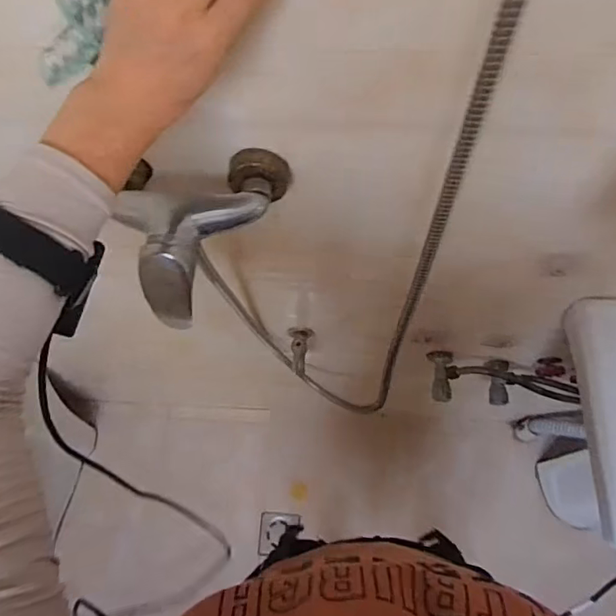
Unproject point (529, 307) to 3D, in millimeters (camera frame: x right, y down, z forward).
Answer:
(361, -1, 843)

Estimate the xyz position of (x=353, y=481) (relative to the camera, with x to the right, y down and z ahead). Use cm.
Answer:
(12.5, 48.1, 143.6)

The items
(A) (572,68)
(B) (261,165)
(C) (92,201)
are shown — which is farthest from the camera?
(B) (261,165)

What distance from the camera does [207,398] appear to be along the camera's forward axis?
143.7 centimetres

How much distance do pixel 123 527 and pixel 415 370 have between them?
2.978 feet

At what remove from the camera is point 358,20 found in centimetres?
37.6

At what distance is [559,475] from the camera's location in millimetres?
1345

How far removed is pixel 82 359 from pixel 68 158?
112.7 cm

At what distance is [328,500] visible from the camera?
142.8 cm

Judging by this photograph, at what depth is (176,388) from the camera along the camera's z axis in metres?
1.416

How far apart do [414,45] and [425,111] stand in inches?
2.38

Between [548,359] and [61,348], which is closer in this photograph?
[548,359]

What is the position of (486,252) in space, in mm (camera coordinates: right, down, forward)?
(266, -83, 770)

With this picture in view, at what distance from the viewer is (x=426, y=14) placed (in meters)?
0.362

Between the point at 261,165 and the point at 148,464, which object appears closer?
the point at 261,165

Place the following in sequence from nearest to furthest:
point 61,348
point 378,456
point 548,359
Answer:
point 548,359, point 61,348, point 378,456

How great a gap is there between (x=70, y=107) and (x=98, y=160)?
0.124 ft

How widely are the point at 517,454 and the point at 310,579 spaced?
4.192ft

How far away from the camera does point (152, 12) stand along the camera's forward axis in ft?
0.964

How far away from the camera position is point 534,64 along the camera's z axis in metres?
0.401

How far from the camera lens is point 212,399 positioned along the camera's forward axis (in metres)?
1.442

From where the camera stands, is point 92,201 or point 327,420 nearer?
point 92,201

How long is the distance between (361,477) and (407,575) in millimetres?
1207
